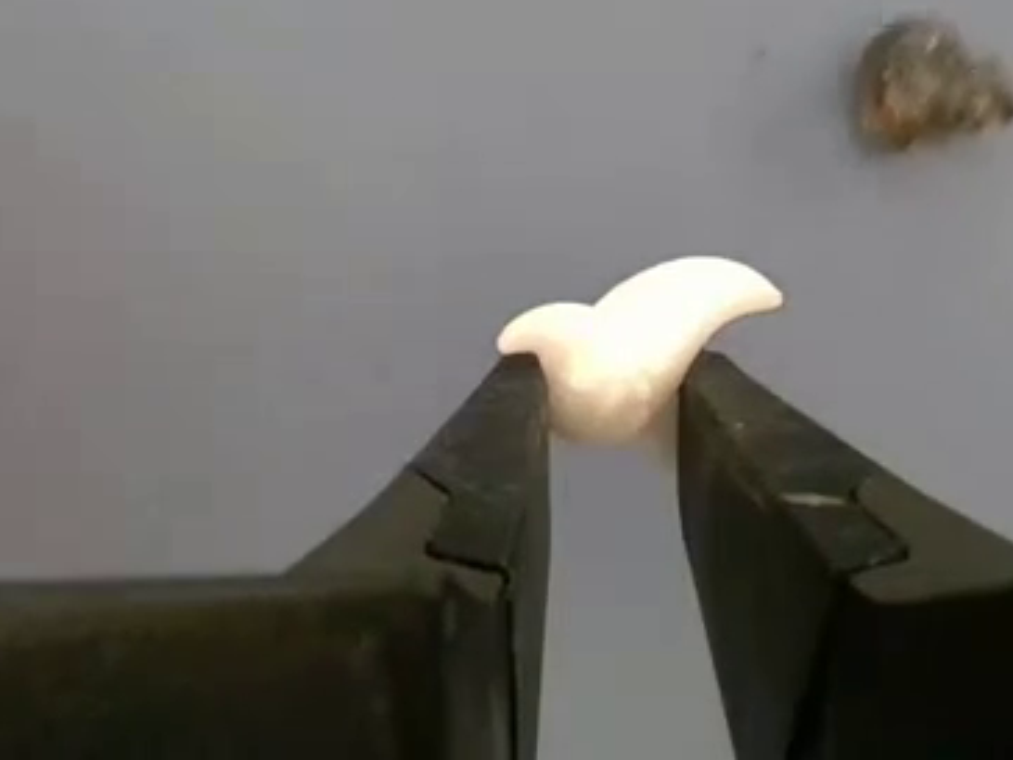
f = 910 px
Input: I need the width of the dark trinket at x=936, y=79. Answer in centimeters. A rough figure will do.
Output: 3
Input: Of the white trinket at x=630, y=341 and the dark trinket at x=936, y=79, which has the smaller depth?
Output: white trinket
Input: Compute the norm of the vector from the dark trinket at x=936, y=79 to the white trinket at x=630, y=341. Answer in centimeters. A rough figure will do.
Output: 9
